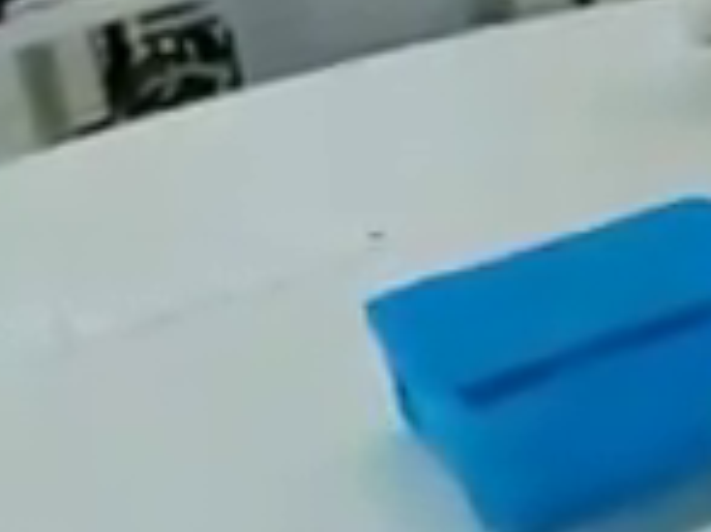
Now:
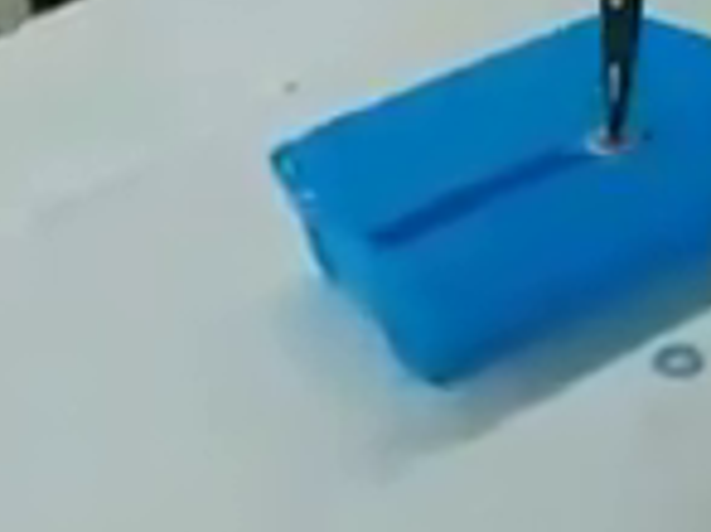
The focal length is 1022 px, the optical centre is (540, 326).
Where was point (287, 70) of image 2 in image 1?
[373, 217]
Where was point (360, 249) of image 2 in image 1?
[446, 406]
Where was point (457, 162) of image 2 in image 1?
[542, 329]
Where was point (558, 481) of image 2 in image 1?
out of view
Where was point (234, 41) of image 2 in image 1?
[321, 177]
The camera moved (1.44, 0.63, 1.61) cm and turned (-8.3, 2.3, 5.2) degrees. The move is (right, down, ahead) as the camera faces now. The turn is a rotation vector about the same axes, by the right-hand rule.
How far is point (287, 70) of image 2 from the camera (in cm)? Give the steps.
In image 1: (373, 217)
Lens distortion: too large to triangulate
Depth by eye ≈ 60.9 cm
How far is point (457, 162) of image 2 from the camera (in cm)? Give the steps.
In image 1: (542, 329)
Lens distortion: small
Without the rotation = (542, 329) rotated by (8.3, -2.3, -5.2) degrees = (494, 182)
Disparity in x = 494 − 457 = 37 px
Pixels from centre = 494 − 540 = -46 px
Depth = (focal length × move right − pixels from centre × move ahead) ÷ disparity = (1022 × 1.44 − (-46) × 1.61) ÷ 37 = (1471.68 − (-74.06)) ÷ 37 = 1545.74 ÷ 37 = 41.8 cm
